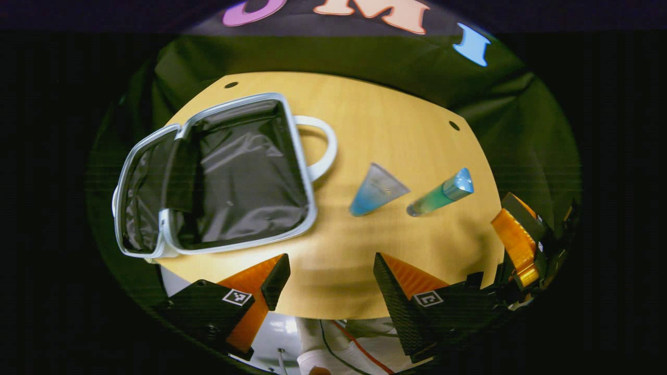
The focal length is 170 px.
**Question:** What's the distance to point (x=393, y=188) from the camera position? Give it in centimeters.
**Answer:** Close to 17.0 centimeters.

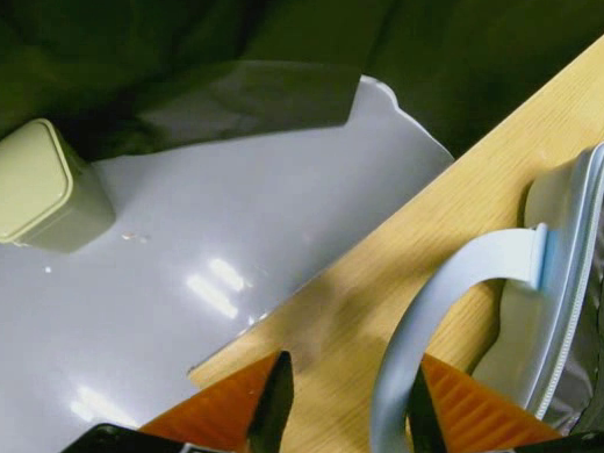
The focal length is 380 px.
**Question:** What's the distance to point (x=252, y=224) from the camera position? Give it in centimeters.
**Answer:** Close to 86.3 centimeters.

